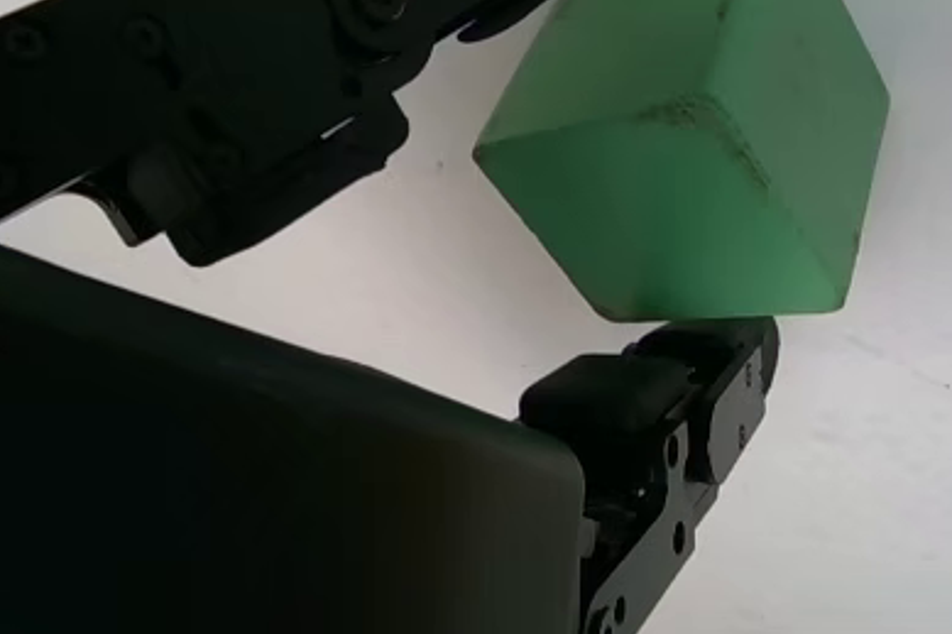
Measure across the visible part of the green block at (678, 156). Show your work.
True size ~ 6.8 cm
Opposite edges: (531, 230), (873, 60)
Apparent size = sqrt((873 - 531)**2 + (230 - 60)**2) = 382 px
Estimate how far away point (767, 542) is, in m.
0.345
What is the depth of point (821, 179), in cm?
15.0
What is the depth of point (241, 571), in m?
0.062
